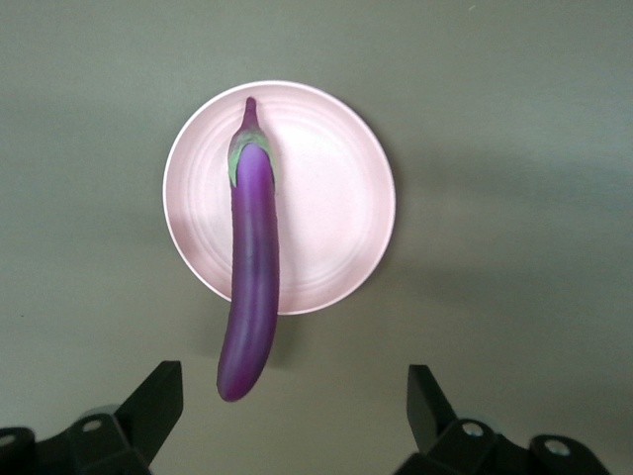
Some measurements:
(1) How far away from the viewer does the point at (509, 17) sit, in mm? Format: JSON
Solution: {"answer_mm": 287}
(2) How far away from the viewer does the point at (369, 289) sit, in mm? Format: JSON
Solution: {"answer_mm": 359}
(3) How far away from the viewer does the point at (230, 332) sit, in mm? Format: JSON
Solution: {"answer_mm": 314}
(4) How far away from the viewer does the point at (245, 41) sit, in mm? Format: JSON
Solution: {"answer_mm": 314}
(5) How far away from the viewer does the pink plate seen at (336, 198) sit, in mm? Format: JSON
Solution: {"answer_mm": 333}
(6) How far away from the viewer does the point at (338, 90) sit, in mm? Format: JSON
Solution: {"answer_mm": 315}
